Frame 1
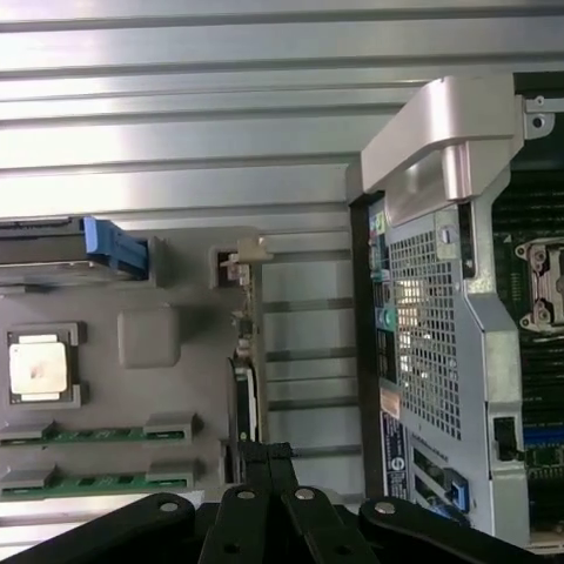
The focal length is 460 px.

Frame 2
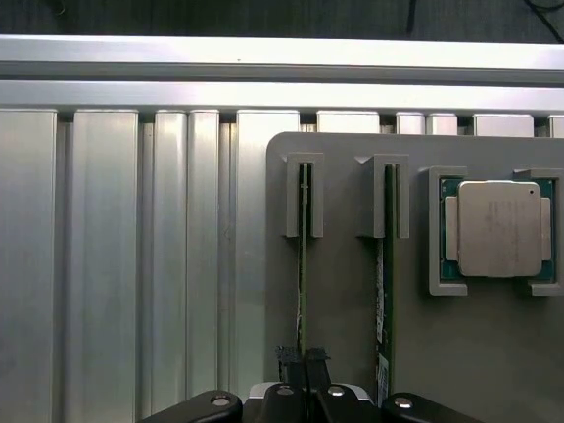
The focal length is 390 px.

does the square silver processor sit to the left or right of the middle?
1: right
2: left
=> 1
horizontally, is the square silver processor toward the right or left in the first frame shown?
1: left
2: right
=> 1
